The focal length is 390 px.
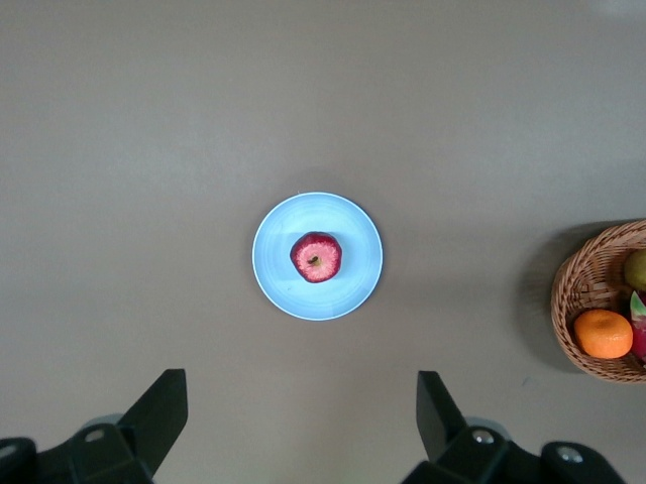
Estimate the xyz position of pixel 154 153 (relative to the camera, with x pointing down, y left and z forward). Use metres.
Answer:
(-0.143, 0.264, 0.601)

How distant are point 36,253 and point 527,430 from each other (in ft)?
2.84

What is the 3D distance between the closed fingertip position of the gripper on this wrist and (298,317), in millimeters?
453

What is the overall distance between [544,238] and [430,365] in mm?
274

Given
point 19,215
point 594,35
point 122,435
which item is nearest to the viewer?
point 122,435

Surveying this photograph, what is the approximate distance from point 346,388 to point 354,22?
0.57 m

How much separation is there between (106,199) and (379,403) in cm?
55.4

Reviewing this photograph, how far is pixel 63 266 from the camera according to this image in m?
0.63

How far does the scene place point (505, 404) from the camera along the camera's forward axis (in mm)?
656

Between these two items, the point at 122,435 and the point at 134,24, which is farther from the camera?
the point at 134,24

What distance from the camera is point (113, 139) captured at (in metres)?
0.60

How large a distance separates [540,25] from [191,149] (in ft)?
1.81

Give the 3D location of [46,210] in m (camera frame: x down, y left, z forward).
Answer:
(-0.057, 0.443, 0.615)

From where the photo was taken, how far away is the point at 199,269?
62.7 cm

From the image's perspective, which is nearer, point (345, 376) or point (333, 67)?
point (333, 67)

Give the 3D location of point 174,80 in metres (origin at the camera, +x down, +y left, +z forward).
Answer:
(-0.251, 0.229, 0.585)

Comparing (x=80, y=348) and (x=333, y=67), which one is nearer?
(x=333, y=67)

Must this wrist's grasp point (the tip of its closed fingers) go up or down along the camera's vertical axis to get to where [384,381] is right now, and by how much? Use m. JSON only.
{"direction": "down", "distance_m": 0.164}

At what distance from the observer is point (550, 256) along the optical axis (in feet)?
2.03

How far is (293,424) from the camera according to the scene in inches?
26.17

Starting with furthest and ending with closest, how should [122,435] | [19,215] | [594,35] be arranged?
[19,215] > [594,35] > [122,435]

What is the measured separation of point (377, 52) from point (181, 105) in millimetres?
305

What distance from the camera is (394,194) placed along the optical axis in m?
0.61

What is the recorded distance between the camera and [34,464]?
99 mm

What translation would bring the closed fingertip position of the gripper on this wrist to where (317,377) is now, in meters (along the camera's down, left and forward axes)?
(0.157, 0.004, 0.488)

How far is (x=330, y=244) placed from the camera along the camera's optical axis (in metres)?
0.54

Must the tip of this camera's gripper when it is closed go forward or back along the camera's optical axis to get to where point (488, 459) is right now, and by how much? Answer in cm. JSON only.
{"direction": "back", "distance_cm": 6.9}
